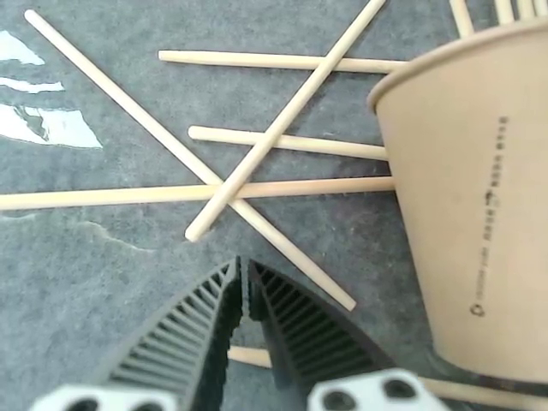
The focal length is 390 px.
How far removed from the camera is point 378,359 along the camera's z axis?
8.1 cm

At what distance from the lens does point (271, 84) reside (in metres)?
0.17

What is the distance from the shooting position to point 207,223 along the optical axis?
0.15m

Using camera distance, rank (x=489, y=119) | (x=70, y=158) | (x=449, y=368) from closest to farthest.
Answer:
(x=489, y=119) → (x=449, y=368) → (x=70, y=158)

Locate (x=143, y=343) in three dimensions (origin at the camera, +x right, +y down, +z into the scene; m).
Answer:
(-0.029, 0.031, 0.087)

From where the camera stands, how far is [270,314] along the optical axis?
0.317 ft

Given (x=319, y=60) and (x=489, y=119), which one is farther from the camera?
(x=319, y=60)

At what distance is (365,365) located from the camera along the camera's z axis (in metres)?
0.08

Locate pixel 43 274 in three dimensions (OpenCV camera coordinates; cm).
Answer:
(-9.0, 2.7, 15.2)

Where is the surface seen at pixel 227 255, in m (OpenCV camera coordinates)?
(-0.018, 0.020, 0.154)

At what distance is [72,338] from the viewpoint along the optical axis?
0.15 m

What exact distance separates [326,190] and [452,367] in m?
0.08

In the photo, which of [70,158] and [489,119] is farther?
[70,158]

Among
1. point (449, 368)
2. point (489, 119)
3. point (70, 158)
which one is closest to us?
point (489, 119)

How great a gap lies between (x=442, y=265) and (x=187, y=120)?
0.388 ft

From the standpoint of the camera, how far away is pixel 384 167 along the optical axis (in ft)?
0.54

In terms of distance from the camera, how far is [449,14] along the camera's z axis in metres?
0.18

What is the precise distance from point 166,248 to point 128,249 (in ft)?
0.05

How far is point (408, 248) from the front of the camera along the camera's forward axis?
154 millimetres

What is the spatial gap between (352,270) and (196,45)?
0.12 metres

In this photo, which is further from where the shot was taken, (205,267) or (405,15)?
(405,15)

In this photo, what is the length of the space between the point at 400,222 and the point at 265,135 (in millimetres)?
66

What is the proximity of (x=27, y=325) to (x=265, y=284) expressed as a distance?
0.10 metres
